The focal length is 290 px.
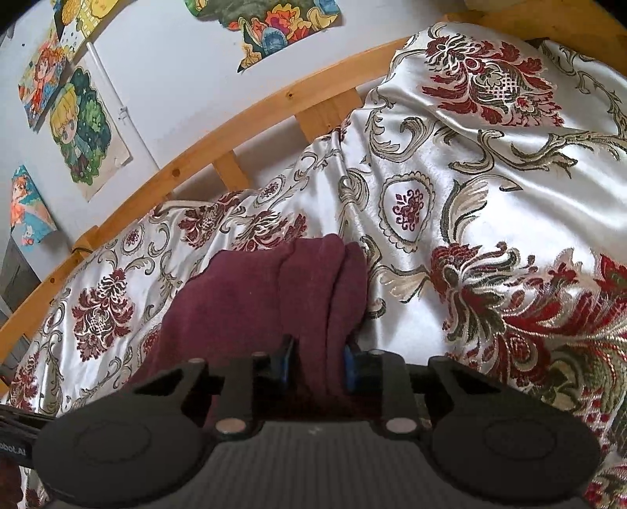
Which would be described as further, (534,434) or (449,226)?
(449,226)

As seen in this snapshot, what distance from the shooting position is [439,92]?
216 millimetres

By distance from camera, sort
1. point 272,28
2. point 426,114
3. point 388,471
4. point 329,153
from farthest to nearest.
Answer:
point 272,28, point 329,153, point 426,114, point 388,471

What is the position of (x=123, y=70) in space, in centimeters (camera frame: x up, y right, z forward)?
(47.2, -45.6, 43.7)

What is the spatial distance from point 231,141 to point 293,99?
140 mm

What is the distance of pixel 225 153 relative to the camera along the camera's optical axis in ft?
1.62

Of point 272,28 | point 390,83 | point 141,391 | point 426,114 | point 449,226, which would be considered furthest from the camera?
point 272,28

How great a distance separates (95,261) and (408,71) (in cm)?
65.2

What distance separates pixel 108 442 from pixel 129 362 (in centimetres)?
38.4

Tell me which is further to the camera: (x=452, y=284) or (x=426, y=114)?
(x=426, y=114)

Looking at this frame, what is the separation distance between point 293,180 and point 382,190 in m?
0.19

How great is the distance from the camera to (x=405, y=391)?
0.07 metres

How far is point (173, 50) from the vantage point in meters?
0.42

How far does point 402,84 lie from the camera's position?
0.25 metres

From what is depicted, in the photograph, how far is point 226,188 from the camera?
21.83 inches

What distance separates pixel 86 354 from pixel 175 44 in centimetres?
63.1

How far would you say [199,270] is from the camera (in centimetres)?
38.7

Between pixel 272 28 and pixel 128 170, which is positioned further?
pixel 128 170

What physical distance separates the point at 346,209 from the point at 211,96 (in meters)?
0.45

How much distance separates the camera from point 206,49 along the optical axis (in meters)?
0.43

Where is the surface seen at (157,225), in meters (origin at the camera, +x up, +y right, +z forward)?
(0.095, -0.328, 0.524)

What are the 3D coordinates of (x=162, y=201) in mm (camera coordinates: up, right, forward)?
(154, -342, 559)

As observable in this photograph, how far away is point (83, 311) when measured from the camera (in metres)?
0.41
